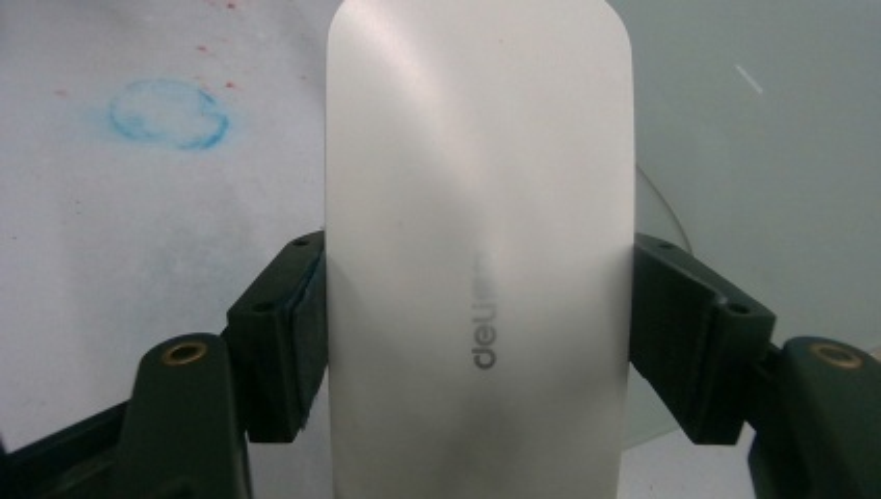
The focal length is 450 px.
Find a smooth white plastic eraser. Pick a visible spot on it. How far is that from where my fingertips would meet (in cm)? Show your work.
Where the fingertips would meet: at (475, 275), depth ~ 11.2 cm
Smooth white plastic eraser: at (481, 86), depth ~ 8.5 cm
Ahead = object depth - fingertip depth = 8.5 - 11.2 = -2.7 cm
Right of the fingertips ~ -0.1 cm
Down from the fingertips ~ -3.7 cm
Total distance = sqrt(ahead**2 + right**2 + down**2) = sqrt((-2.7)**2 + (-0.1)**2 + (-3.7)**2) = 4.6 cm
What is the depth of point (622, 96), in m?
0.09
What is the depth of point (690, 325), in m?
0.07
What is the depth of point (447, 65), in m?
0.08
